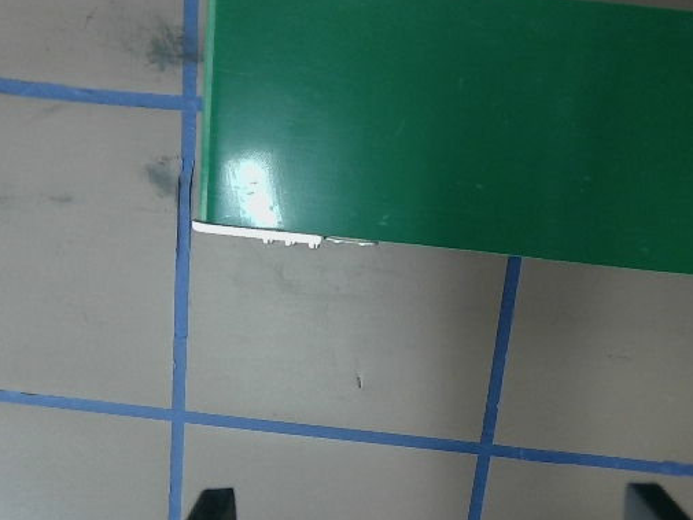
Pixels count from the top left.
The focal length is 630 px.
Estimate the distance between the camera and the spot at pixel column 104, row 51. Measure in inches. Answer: 17.7 inches from the camera.
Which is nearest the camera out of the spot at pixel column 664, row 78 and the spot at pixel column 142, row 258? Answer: It looks like the spot at pixel column 664, row 78 is nearer.
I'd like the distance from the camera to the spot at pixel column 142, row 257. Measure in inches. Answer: Approximately 18.8 inches.
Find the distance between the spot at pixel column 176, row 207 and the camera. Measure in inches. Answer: The spot at pixel column 176, row 207 sits about 18.4 inches away.
